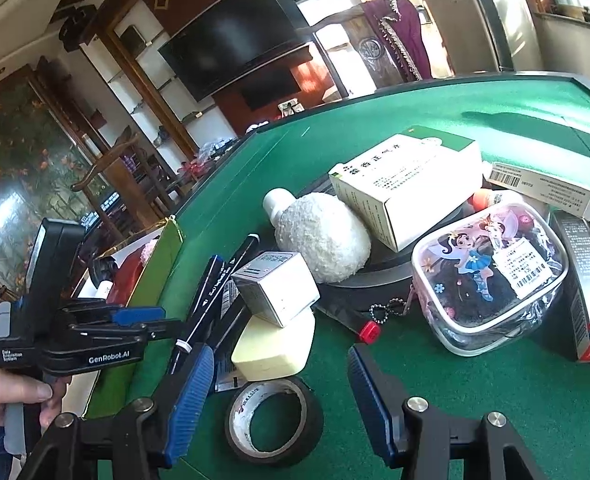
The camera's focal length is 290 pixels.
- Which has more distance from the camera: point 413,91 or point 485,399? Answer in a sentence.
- Point 413,91 sits farther back.
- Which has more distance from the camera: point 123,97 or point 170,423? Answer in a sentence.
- Point 123,97 sits farther back.
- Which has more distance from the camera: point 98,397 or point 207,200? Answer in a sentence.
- Point 207,200 sits farther back.
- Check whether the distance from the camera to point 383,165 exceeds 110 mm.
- Yes
